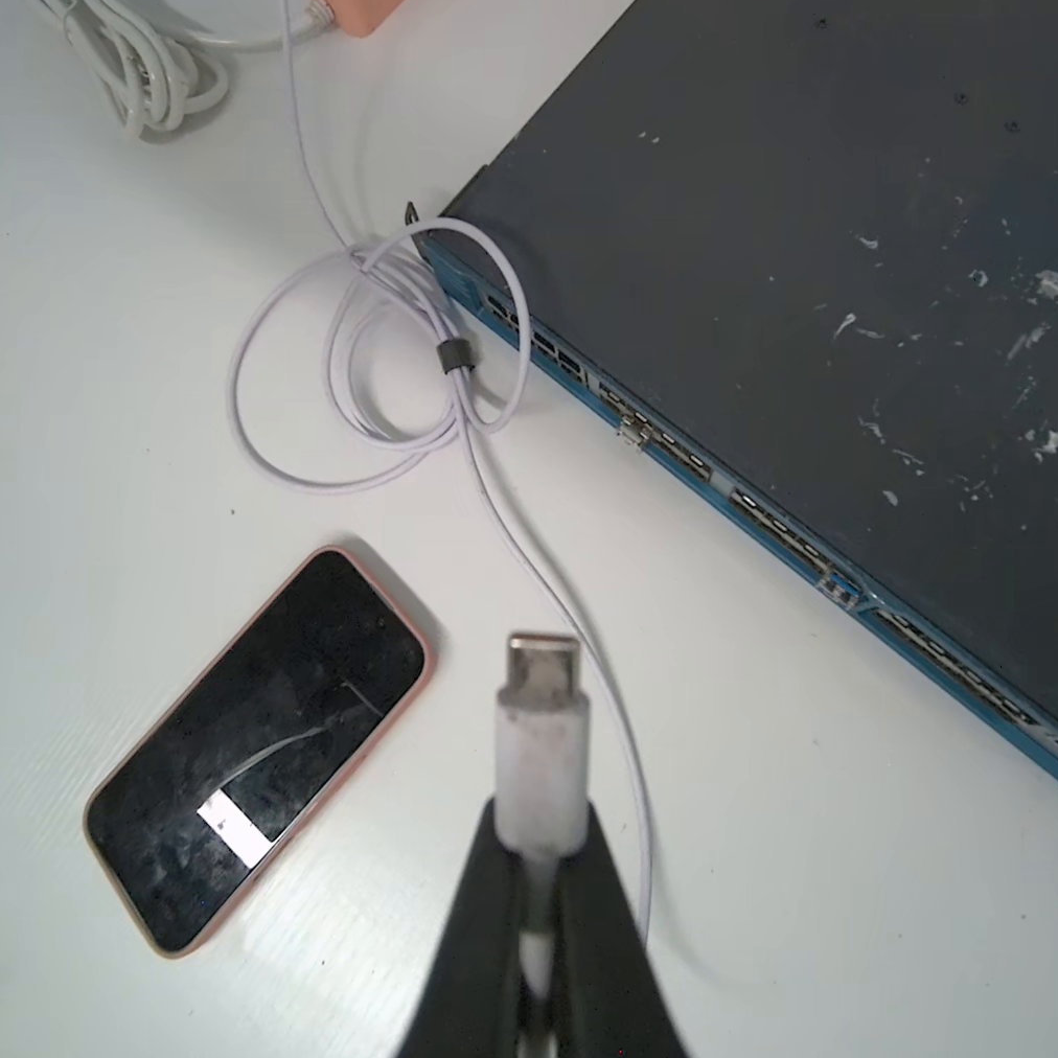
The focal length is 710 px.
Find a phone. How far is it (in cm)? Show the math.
Position in the image: (270, 730)
Edges: (184, 694), (315, 805)
Size in pixels = √((315 − 184)² + (805 − 694)²) = 172 px
Actual size ≈ 7.3 cm
Distance = focal length × actual size ÷ size in pixels = 710 × 7.3 ÷ 172 = 30.1 cm
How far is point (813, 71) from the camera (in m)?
0.314
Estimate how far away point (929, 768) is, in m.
0.267
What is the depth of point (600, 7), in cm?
39.7
